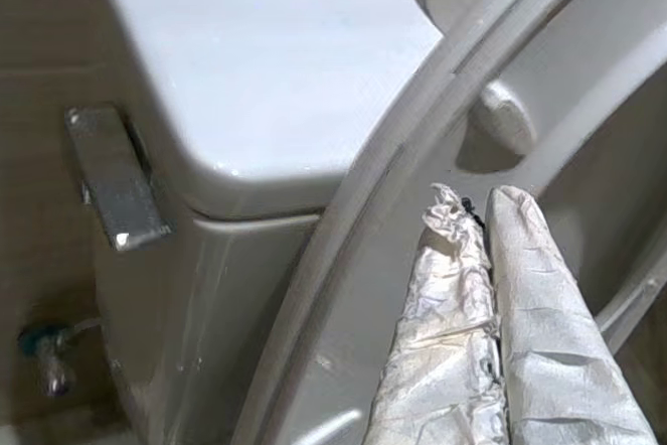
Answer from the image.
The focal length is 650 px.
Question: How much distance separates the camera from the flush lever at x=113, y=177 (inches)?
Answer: 11.6 in

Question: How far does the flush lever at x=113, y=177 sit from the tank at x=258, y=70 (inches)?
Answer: 3.2 in

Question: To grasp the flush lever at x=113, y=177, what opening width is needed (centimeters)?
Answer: 2.7 cm

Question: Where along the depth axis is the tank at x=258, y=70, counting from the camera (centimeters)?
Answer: 29.9 cm

